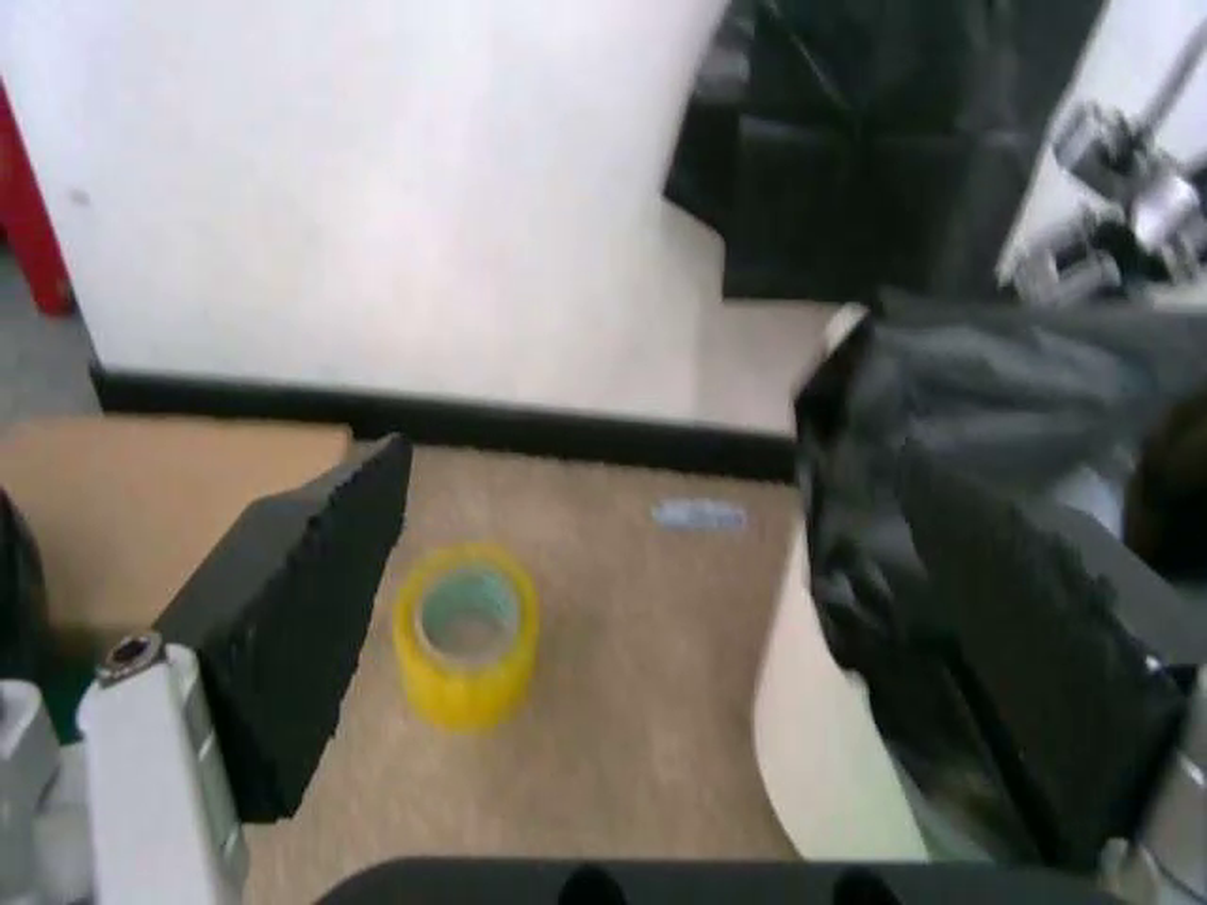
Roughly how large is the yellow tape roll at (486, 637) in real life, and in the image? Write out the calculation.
Real size ≈ 11.4 cm
Edges: (395, 637), (536, 637)
Size in the image = 536 − 395 = 141 px
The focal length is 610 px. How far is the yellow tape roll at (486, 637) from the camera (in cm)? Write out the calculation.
Distance from the camera = focal length × real size / size in the image = 610 × 11.4 / 141 = 49.3 cm
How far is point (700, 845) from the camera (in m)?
0.46
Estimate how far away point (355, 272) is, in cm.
58.8
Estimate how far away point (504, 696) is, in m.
0.49
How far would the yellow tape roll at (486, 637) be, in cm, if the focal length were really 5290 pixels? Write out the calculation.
Distance from the camera = focal length × real size / size in the image = 5290 × 11.4 / 141 = 427.7 cm
